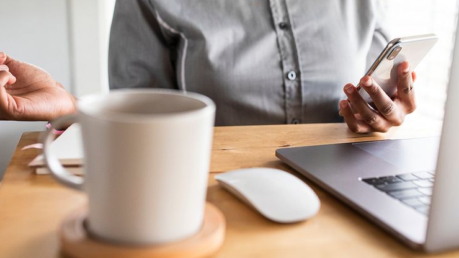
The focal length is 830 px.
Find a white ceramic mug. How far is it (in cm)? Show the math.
Pixel: (141, 163)
Endpoints: (140, 88), (142, 244)
Size in the image = √((142 − 140)² + (244 − 88)²) = 156 px
True size ≈ 11.3 cm
Distance from the camera = focal length × true size ÷ size in the image = 830 × 11.3 ÷ 156 = 60.1 cm
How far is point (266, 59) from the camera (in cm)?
125.8
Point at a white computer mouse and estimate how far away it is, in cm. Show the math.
Pixel: (271, 193)
Endpoints: (217, 175), (319, 209)
Size in the image = √((319 − 217)² + (209 − 175)²) = 108 px
True size ≈ 9.5 cm
Distance from the camera = focal length × true size ÷ size in the image = 830 × 9.5 ÷ 108 = 73.0 cm
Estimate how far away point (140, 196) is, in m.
0.60
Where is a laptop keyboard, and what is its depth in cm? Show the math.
Pixel: (407, 188)
Endpoints: (360, 179), (431, 193)
Size in the image = √((431 − 360)² + (193 − 179)²) = 72 px
True size ≈ 6.7 cm
Distance from the camera = focal length × true size ÷ size in the image = 830 × 6.7 ÷ 72 = 77.2 cm
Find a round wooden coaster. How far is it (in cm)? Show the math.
Pixel: (141, 254)
Endpoints: (62, 250), (222, 243)
Size in the image = √((222 − 62)² + (250 − 243)²) = 160 px
True size ≈ 11.9 cm
Distance from the camera = focal length × true size ÷ size in the image = 830 × 11.9 ÷ 160 = 61.7 cm
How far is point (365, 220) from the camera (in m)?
0.72
